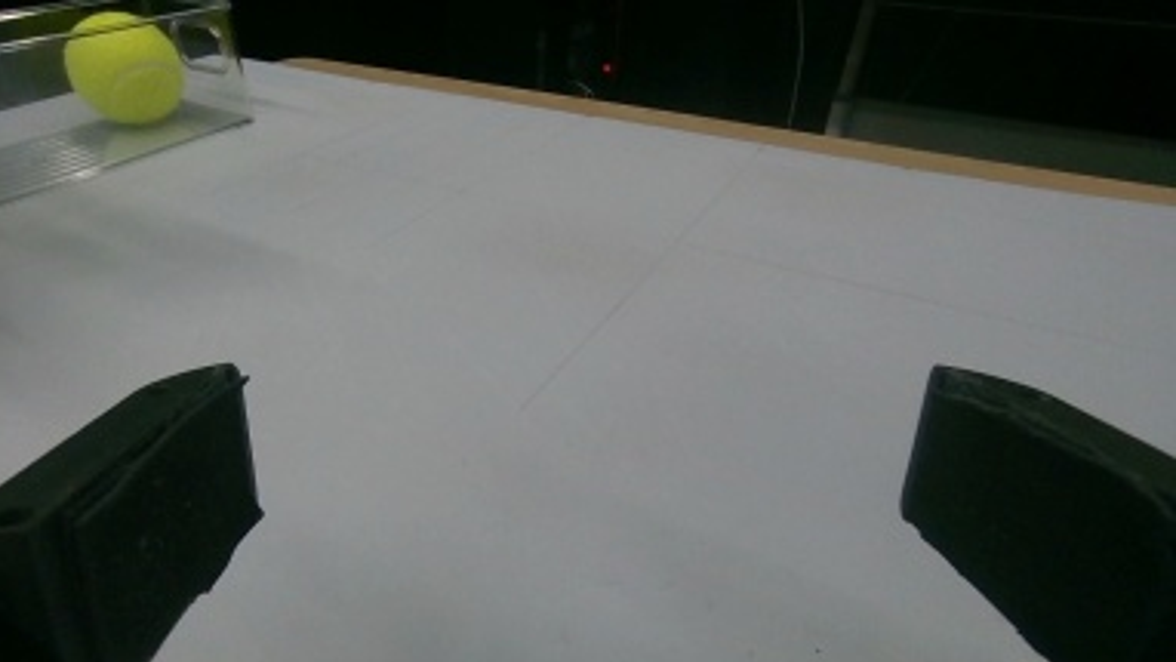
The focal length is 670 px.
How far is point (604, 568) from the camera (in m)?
0.17
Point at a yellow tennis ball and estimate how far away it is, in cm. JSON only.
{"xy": [121, 63], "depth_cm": 37.1}
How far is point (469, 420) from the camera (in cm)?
21.1
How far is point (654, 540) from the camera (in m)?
0.17
